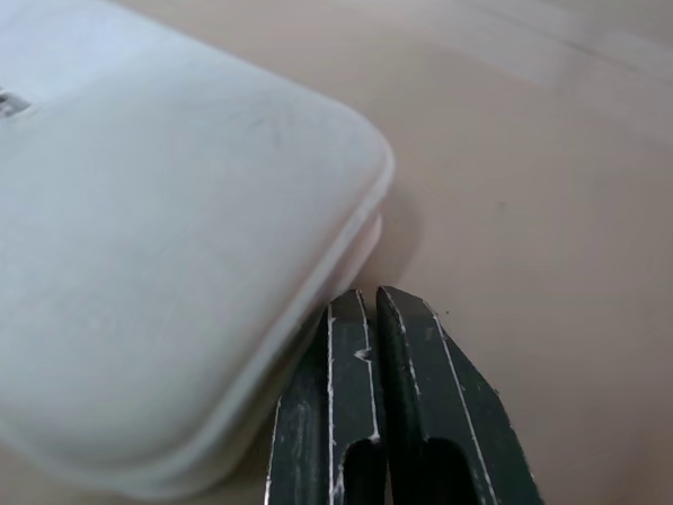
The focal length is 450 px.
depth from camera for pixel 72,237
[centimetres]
8.0 cm

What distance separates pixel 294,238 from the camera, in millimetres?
82 mm

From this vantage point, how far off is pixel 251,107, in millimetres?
101 mm

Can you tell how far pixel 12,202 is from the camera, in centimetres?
8.4 cm

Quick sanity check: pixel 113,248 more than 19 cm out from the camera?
no

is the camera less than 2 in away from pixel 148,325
no

